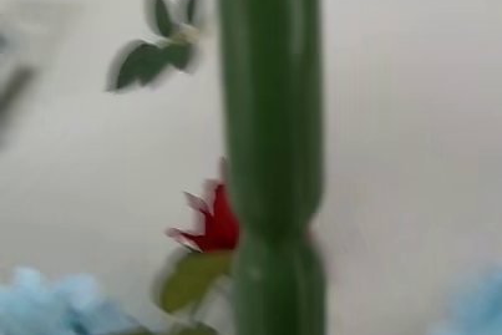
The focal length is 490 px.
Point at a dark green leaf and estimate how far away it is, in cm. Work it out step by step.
Location: (189, 278)
Endpoints: (176, 260), (206, 290)
Span in the image = √((206 − 176)² + (290 − 260)²) = 42 px
True span ≈ 2.7 cm
Depth = focal length × true span / span in the image = 490 × 2.7 / 42 = 31.5 cm
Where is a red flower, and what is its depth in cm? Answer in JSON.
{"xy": [217, 226], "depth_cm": 31.0}
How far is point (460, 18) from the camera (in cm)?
37.5
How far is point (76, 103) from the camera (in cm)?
58.5
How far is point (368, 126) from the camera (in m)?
0.37
